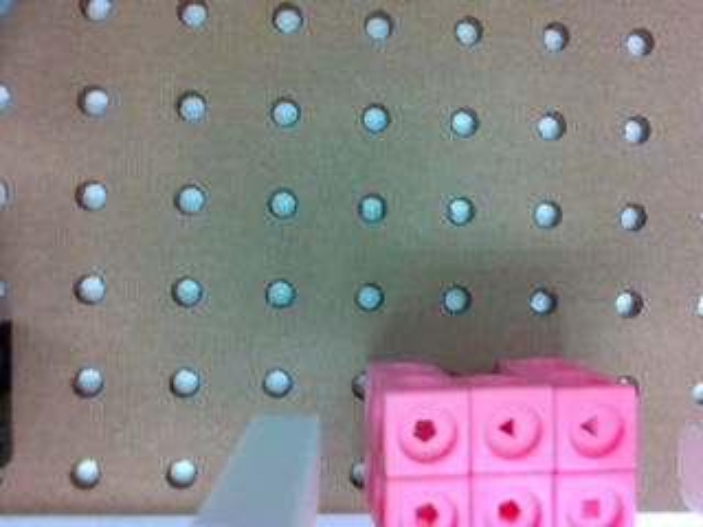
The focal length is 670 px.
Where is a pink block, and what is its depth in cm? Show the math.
Location: (594, 499)
Edges: (556, 499), (635, 499)
Apparent size = 635 − 556 = 79 px
Physical size ≈ 1.9 cm
Distance from the camera = focal length × physical size ÷ apparent size = 670 × 1.9 ÷ 79 = 16.1 cm
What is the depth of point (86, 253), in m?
0.182
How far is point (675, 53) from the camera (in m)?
0.197
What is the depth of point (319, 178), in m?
0.187
